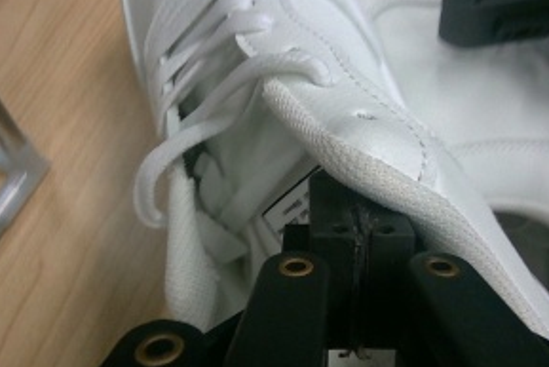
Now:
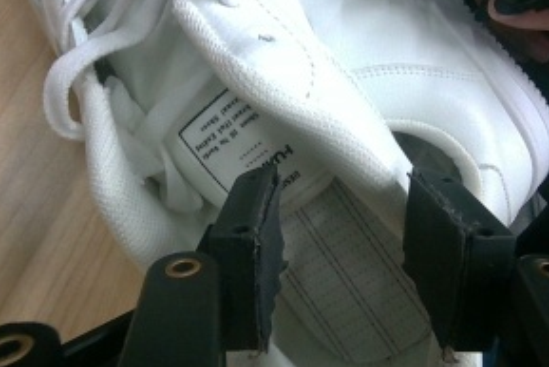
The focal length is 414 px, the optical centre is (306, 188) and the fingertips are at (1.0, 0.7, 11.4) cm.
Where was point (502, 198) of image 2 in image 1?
out of view
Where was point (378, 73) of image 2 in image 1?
[482, 150]
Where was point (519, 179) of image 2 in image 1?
out of view
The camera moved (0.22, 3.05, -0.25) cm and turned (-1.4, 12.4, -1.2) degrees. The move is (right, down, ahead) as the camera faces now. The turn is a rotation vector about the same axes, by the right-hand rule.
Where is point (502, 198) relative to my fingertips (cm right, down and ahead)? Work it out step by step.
In image 1: out of view, so can't triangulate
Depth ≈ 18.1 cm
Right of the camera = (x - centre x) × depth / focal length = (502 - 306) × 18.1 / 414 = 8.6 cm
Down from the camera = (y - centre y) × depth / focal length = (198 - 188) × 18.1 / 414 = 0.4 cm
Offset = (right, down, depth) - fingertips = (8.6, 0.4, 18.1) - (1.0, 0.7, 11.4) = (7.6, -0.3, 6.7) cm
Between the fingers? no
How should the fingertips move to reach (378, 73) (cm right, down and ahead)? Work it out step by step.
In image 1: (482, 150)
Lens distortion: small
Without the rotation = (482, 150) rotated by (1.4, -12.4, 1.2) degrees = (385, 145)
Parallax in y = 145 - 73 = 72 px
Pixels from centre = 145 - 188 = -43 px
Depth = (focal length × move down - pixels from centre × move ahead) / parallax = (414 × 3.05 - (-43) × (-0.25)) / 72 = (1262.7 - 10.75) / 72 = 1251.95 / 72 = 17.4 cm
Right of the camera = (x - centre x) × depth / focal length = (378 - 306) × 17.4 / 414 = 3.0 cm
Down from the camera = (y - centre y) × depth / focal length = (73 - 188) × 17.4 / 414 = -4.8 cm
Offset = (right, down, depth) - fingertips = (3.0, -4.8, 17.4) - (1.0, 0.7, 11.4) = (2.0, -5.5, 6.0) cm
Between the fingers? no
